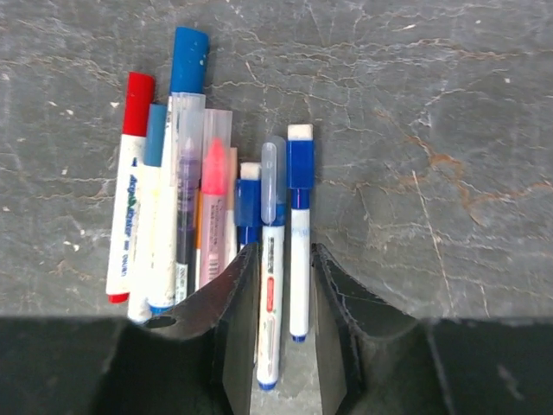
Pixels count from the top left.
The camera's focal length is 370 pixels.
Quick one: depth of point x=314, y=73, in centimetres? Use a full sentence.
Point x=314, y=73 lies at roughly 17.8 centimetres from the camera.
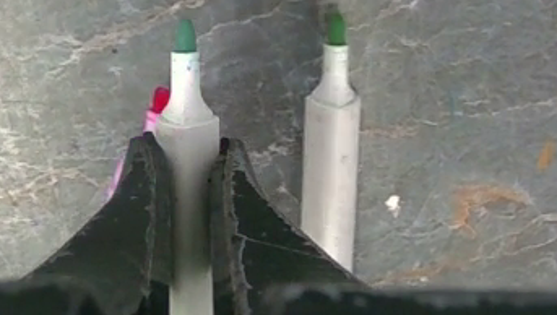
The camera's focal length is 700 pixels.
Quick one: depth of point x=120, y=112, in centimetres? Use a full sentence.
Point x=120, y=112 lies at roughly 16.8 centimetres from the camera.
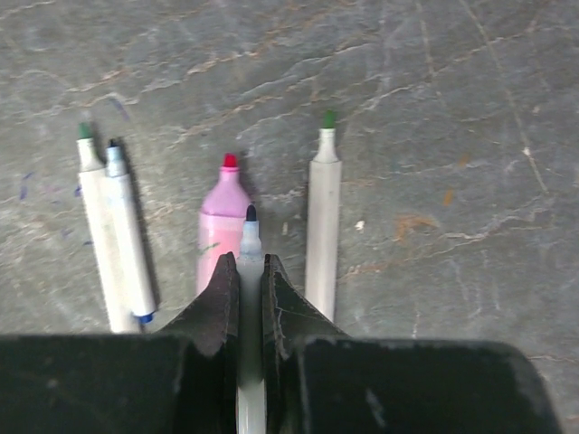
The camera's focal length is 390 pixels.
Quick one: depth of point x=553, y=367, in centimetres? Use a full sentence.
Point x=553, y=367 lies at roughly 19.4 centimetres from the camera.
